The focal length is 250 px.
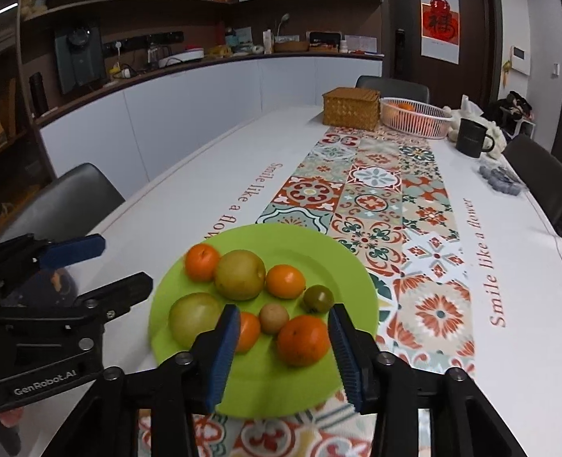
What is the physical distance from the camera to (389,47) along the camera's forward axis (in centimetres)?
143.3

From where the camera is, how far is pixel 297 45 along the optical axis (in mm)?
1519

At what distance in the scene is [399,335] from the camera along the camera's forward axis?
0.671 feet

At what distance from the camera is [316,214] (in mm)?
358

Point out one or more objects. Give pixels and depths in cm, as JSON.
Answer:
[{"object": "small brown kiwi", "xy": [273, 318], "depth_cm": 20.2}, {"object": "green plate", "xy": [346, 258], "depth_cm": 26.0}, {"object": "orange", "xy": [202, 262], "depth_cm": 24.3}]

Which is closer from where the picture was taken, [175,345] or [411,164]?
[175,345]

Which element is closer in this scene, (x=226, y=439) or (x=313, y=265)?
(x=226, y=439)

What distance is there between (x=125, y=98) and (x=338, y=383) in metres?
1.134

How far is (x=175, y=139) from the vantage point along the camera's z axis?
44.18 inches

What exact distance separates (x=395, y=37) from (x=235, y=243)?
2170 millimetres

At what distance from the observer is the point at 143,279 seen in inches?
5.26

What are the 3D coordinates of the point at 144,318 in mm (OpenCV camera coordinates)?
(-150, 97, 235)

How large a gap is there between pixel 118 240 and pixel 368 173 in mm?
457

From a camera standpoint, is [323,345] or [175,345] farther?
[175,345]

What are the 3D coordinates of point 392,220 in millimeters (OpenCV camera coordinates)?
(159, -13, 339)

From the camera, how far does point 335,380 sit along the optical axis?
163mm

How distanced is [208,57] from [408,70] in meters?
1.546

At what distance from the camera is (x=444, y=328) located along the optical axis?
20.0 centimetres
